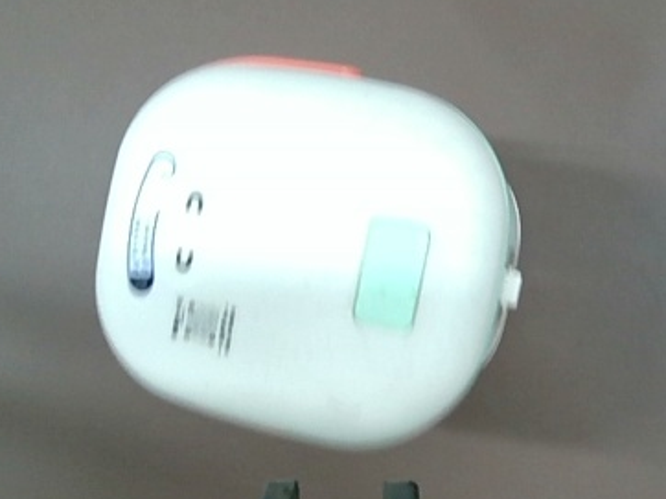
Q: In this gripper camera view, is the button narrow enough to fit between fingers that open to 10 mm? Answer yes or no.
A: no
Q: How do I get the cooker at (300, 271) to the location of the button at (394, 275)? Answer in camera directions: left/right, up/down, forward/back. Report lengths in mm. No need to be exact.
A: right by 40, then down by 1, then back by 6
